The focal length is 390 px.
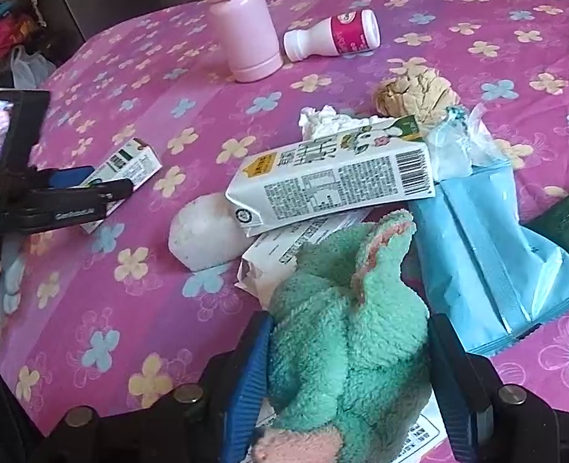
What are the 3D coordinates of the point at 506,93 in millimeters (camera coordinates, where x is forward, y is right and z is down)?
(293, 200, -127)

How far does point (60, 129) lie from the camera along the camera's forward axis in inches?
23.84

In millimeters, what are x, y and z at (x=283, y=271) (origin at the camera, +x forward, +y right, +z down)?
(226, -1, 24)

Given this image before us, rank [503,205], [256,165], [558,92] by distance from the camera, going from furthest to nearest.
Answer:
[558,92], [256,165], [503,205]

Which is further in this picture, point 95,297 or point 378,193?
point 95,297

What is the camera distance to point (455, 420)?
75mm

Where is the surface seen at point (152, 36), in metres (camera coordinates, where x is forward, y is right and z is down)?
(0.784, -0.325, -0.446)

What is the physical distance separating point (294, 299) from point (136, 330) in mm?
185

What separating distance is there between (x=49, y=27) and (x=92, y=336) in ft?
5.425

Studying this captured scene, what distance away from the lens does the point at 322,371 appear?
4.00 inches

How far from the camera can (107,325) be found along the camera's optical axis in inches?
10.86

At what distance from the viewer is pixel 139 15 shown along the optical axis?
1708mm

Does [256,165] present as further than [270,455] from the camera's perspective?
Yes

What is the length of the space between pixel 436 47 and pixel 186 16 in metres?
0.671

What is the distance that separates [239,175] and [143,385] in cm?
15.3

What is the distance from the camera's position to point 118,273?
0.308 metres

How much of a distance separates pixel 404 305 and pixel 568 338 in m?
0.131

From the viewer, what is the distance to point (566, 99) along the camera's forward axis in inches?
10.43

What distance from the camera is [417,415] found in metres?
0.104

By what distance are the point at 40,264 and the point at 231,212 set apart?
0.271 meters

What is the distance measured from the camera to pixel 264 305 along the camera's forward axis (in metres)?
0.220

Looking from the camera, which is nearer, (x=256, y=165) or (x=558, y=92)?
(x=256, y=165)

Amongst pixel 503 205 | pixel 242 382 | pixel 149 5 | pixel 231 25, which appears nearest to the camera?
pixel 242 382
